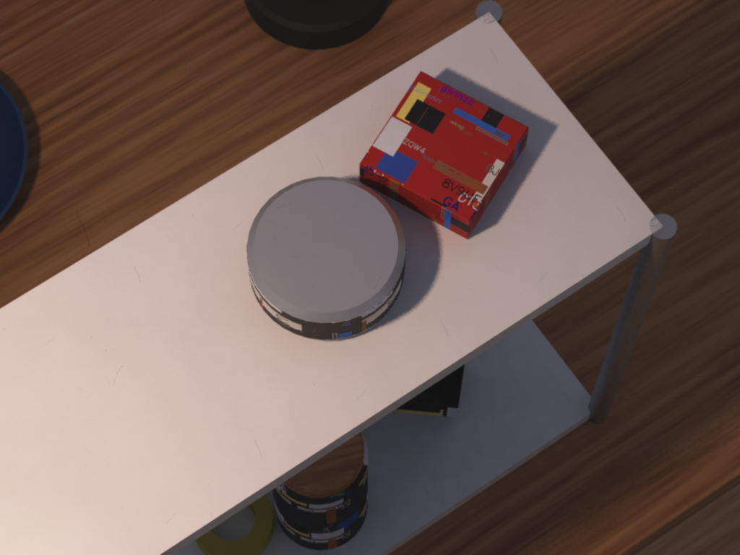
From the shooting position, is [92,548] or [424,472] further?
[424,472]

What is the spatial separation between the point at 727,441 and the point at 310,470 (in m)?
0.334

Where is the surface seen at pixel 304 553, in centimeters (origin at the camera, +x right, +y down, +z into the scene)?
(-4.5, 18.8, 134.8)

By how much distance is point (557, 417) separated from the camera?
4.547 feet

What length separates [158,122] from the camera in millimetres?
1488

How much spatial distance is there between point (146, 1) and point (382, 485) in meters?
0.431

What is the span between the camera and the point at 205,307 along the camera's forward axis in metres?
1.079

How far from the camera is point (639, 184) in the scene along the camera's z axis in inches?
57.90

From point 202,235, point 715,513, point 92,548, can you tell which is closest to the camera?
point 92,548

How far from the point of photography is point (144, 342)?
107.1 centimetres

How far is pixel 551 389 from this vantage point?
1.394m

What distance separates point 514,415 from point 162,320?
1.258 feet

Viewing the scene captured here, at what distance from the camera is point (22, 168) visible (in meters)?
1.424

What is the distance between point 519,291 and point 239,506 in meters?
0.192

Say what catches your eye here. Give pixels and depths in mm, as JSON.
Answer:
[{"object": "can", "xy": [326, 258], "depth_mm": 1053}]

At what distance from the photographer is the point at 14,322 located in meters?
1.075

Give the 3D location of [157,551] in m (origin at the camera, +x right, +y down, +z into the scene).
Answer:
(-0.110, 0.142, 1.027)
